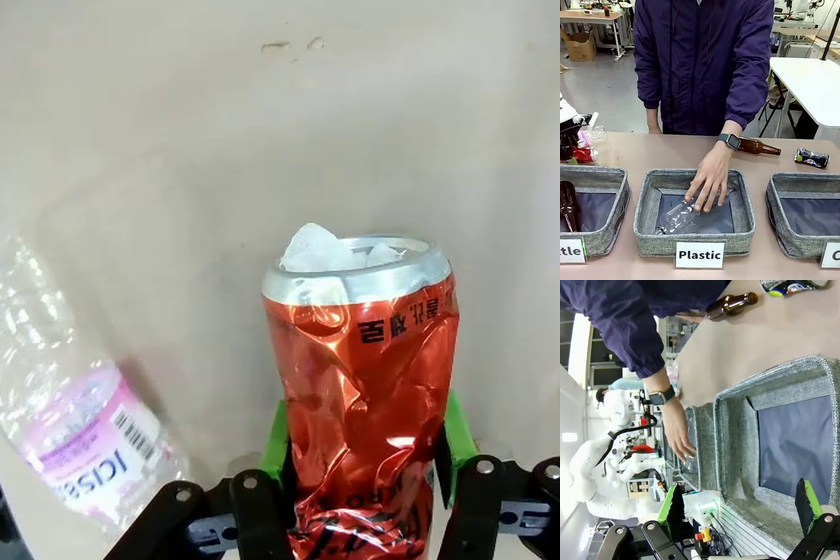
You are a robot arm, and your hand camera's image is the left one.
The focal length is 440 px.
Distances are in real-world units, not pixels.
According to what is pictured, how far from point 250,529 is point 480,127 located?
142mm

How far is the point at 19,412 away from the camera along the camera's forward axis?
0.136 m

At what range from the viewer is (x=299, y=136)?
5.84 inches

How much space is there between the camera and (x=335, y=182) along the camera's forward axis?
150 millimetres

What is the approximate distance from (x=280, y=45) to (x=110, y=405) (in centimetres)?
14.2

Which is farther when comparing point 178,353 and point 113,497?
point 178,353

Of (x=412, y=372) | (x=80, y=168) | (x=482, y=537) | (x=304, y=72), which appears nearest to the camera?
(x=482, y=537)

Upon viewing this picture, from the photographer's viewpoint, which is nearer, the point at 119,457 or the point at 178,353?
the point at 119,457

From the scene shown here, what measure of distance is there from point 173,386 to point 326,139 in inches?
4.61

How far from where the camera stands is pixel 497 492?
0.082 meters

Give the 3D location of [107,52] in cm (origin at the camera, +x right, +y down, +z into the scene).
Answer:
(-6.9, -9.0, 15.1)

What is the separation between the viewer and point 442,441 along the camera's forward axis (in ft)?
0.376

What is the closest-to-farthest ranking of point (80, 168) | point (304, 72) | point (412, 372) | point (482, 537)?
point (482, 537) < point (412, 372) < point (304, 72) < point (80, 168)

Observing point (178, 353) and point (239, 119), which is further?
point (178, 353)

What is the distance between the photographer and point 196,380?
17.8 cm

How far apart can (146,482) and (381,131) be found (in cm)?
15.4

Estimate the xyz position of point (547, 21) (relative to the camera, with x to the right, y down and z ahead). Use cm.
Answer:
(9.5, -9.8, 12.2)

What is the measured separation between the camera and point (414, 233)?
0.150 meters

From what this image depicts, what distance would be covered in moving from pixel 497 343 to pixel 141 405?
14.1 cm

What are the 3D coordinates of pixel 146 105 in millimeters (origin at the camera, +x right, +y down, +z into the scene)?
(-51, -66, 154)

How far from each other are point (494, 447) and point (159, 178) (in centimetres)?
17.6

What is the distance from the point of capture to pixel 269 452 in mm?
118

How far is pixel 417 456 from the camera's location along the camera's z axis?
11.0cm
